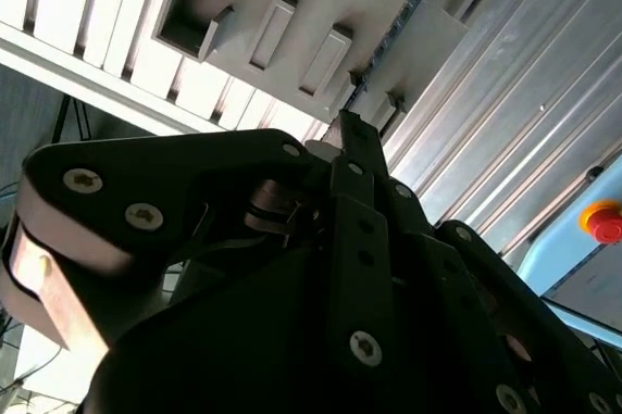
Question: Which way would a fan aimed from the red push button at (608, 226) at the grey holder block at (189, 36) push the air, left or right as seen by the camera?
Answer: left

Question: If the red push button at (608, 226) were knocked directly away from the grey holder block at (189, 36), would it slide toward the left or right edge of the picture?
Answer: right

